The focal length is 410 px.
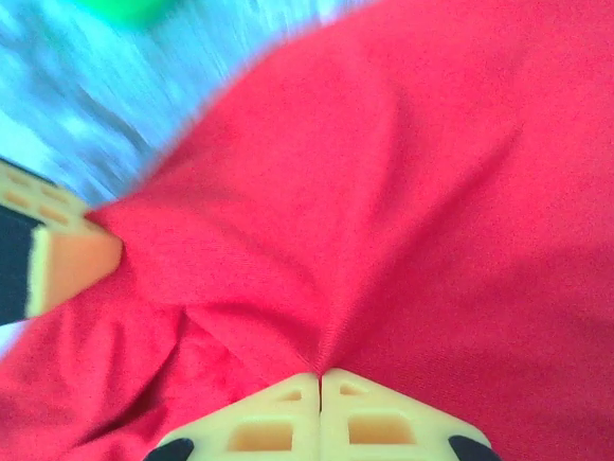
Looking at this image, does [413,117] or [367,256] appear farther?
[413,117]

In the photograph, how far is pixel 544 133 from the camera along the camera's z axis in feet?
0.538

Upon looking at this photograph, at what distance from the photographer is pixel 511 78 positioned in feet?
0.566

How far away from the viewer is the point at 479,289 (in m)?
0.152

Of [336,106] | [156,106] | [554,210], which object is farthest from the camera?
[156,106]

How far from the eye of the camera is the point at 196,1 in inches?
11.90

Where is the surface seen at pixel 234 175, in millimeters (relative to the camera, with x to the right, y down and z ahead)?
(-32, -24, 184)

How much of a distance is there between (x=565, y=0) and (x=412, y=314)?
0.152 metres

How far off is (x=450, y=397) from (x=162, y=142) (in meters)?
0.222

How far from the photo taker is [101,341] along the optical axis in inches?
6.97

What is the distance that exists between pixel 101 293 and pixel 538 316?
17.6cm

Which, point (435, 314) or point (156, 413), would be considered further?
point (156, 413)

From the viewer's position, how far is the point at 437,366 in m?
0.143

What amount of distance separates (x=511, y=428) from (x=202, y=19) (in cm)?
30.3

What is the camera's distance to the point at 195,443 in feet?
0.208

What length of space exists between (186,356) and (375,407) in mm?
123

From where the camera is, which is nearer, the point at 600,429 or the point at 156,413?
the point at 600,429

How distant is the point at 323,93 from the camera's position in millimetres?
187

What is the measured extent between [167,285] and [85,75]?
0.233 metres

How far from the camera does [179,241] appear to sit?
16.4 centimetres

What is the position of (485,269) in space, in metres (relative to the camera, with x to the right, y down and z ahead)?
(0.067, 0.015, 0.154)

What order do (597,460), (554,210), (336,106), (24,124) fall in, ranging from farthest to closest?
(24,124)
(336,106)
(554,210)
(597,460)

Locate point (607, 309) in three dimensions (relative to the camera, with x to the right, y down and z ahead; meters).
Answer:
(0.105, 0.028, 0.141)
